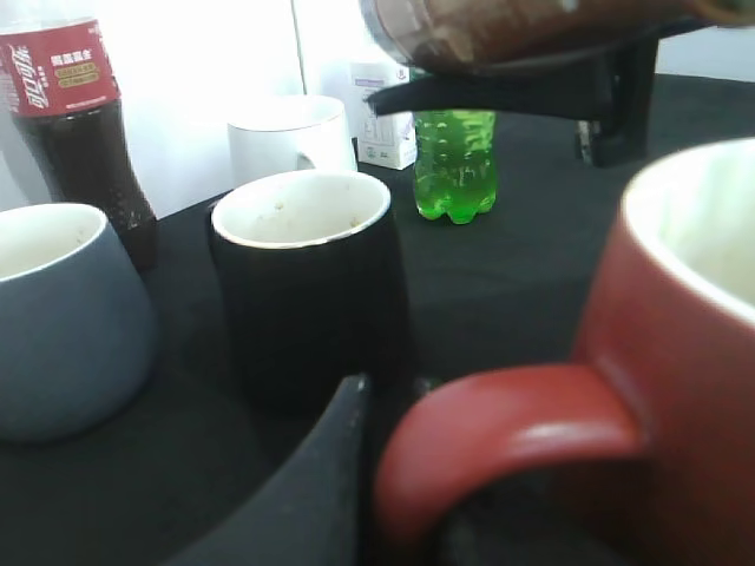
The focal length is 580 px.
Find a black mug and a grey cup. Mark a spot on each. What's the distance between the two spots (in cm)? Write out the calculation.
Black mug: at (304, 247), depth ≈ 22.3 cm
Grey cup: at (77, 317), depth ≈ 23.9 cm
Gap across the image ≈ 9.9 cm
Depth gap = 23.9 - 22.3 = 1.6 cm
Straight-line distance = sqrt(gap across the image^2 + depth gap^2) = sqrt(9.9^2 + 1.6^2) = 10.0 cm
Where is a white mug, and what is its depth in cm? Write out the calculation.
Position in the image: (278, 135)
Opposite edges: (230, 144), (348, 129)
Apparent size = sqrt((348 - 230)^2 + (144 - 129)^2) = 119 px
Real size ≈ 7.8 cm
Distance = focal length * real size / apparent size = 580 * 7.8 / 119 = 38.0 cm
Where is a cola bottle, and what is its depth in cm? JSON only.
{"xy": [61, 91], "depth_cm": 32.0}
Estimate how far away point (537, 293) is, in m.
0.323
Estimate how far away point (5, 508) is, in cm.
22.4
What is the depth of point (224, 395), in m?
0.269
